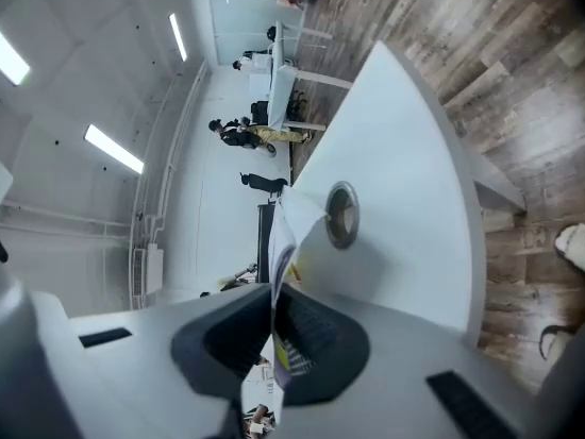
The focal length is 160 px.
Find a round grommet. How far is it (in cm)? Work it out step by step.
Position in the image: (341, 214)
Endpoints: (342, 182), (342, 249)
Apparent size = 249 - 182 = 67 px
Physical size ≈ 6.4 cm
Depth = focal length · physical size / apparent size = 160 · 6.4 / 67 = 15.3 cm
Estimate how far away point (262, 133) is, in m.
2.613
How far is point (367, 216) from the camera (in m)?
0.112
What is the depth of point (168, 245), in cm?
318.1
